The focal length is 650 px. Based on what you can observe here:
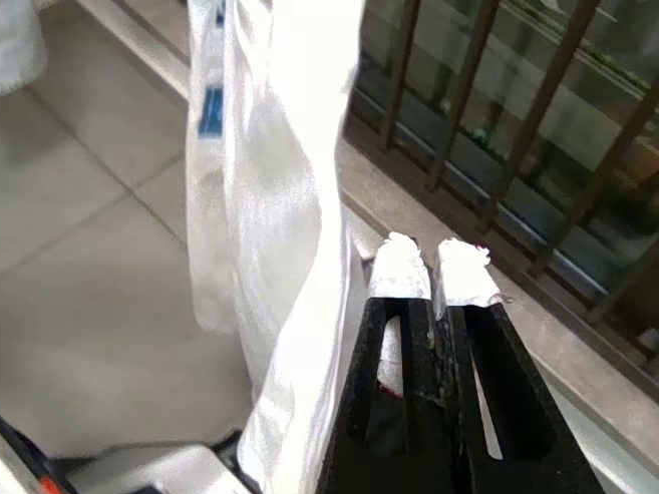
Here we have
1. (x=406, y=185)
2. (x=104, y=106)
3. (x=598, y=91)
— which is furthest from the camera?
(x=104, y=106)

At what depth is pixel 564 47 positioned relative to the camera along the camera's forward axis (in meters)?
0.831

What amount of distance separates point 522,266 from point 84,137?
1112 millimetres

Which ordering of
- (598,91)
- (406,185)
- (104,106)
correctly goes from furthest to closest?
(104,106) > (406,185) > (598,91)

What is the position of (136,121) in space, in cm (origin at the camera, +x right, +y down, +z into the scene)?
(-47.6, -30.8, 166.2)

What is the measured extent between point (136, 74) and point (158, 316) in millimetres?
696

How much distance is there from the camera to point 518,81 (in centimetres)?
95.8

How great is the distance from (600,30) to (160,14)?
1.028 meters

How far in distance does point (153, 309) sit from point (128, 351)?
103 millimetres

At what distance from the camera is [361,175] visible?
123.0 centimetres

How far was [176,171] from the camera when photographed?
1586mm

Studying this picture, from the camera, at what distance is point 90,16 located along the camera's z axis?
1.838 meters

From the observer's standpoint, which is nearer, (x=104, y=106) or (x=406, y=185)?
(x=406, y=185)

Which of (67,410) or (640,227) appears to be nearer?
(640,227)

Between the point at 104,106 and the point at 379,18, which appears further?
the point at 104,106

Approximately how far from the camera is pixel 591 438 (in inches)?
43.97

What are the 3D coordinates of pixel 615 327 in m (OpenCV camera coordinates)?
(0.458, 0.128, 1.009)

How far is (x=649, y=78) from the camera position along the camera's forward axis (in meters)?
0.783

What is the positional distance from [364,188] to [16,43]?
2.115ft

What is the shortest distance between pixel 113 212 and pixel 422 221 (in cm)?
75.7

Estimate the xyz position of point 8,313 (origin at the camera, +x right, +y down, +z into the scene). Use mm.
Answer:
(-676, 141, 1405)

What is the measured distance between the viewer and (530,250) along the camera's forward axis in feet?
3.503

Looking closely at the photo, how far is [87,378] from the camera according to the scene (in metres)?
1.339
